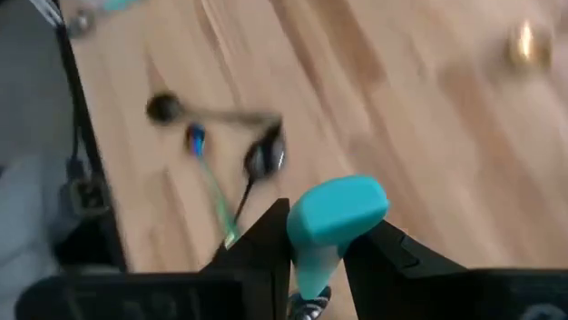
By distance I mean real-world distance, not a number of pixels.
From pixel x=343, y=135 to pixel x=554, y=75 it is 228 mm.
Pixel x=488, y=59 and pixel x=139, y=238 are 481 mm apart.
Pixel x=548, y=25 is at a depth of 306 mm.
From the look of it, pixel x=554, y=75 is 299 mm from the camera.
